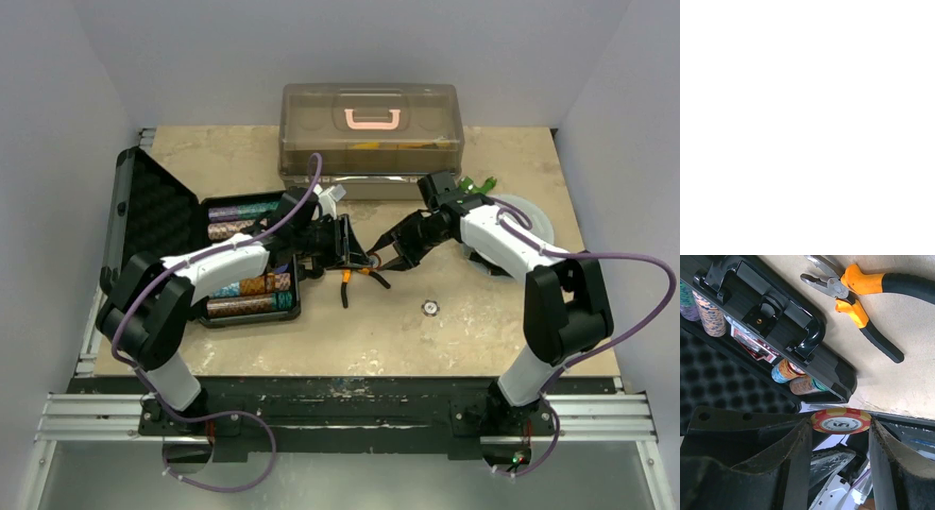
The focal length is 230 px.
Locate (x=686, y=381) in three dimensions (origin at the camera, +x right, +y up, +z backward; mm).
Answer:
(-245, 1, -517)

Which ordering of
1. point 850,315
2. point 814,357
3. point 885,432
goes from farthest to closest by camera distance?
point 814,357
point 850,315
point 885,432

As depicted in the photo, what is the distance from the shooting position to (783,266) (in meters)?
0.232

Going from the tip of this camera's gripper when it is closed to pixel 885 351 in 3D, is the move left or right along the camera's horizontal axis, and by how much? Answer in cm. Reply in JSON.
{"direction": "right", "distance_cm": 5.9}

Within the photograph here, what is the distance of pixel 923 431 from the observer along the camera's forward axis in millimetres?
395

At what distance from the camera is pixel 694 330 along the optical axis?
479 mm

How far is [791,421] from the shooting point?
174mm

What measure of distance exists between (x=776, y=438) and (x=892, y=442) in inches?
4.17

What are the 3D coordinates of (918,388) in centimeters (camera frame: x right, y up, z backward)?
(14.2, -0.7, -27.7)

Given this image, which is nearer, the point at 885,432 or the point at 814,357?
the point at 885,432

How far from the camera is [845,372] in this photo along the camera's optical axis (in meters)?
0.326

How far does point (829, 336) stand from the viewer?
0.302m

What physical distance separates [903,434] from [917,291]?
0.398 m

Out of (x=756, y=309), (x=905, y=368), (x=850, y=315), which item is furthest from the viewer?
(x=756, y=309)

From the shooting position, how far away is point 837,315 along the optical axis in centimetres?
24.8

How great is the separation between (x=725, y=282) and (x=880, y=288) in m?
0.183

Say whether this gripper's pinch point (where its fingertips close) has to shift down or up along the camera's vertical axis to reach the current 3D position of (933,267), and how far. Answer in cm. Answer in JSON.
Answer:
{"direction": "up", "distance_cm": 10.2}

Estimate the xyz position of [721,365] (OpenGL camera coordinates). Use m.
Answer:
(-0.177, 0.035, -0.516)

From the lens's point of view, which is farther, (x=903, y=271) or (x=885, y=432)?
(x=903, y=271)

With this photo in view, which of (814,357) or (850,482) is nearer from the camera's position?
(814,357)

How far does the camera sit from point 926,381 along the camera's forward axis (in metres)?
0.254

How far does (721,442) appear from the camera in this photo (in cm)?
18.8

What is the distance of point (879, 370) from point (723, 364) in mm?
346

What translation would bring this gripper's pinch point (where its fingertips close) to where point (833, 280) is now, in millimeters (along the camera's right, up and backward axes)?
(-1, 111, -42)

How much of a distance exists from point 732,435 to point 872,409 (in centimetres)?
34.5

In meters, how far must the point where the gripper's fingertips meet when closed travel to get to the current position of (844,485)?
0.419

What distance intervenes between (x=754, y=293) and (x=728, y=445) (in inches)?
7.33
